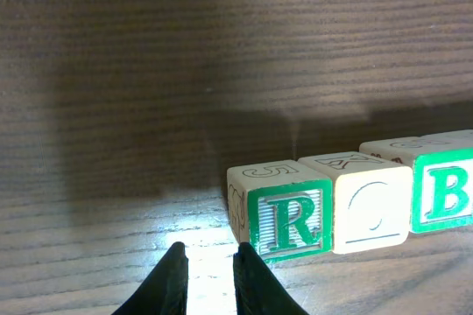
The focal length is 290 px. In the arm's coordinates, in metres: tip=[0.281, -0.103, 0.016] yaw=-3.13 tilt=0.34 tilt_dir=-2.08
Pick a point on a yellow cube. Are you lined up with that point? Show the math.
Yellow cube: pixel (373, 210)
Spot straight below the gripper: (195, 226)
Offset right in the picture ≈ 0.059 m
Offset up in the picture ≈ 0.015 m
Picture right, in the arm's axes = (cos(yaw), sin(yaw)) = (cos(-3.13), sin(-3.13)) = (-1.000, -0.012)
Picture up, in the arm's axes = (-sin(yaw), cos(yaw)) = (0.012, -1.000)
Move = offset right × picture right + offset up × picture up = 0.059 × (-1.000, -0.012) + 0.015 × (0.012, -1.000) = (-0.059, -0.016) m
Goal = tip + move = (0.281, -0.103) + (-0.059, -0.016) = (0.222, -0.119) m
Distance to move = √((-0.059)² + (-0.016)²) = 0.061 m
Lined up (within 0.02 m)? 0.061 ≥ 0.02, so no
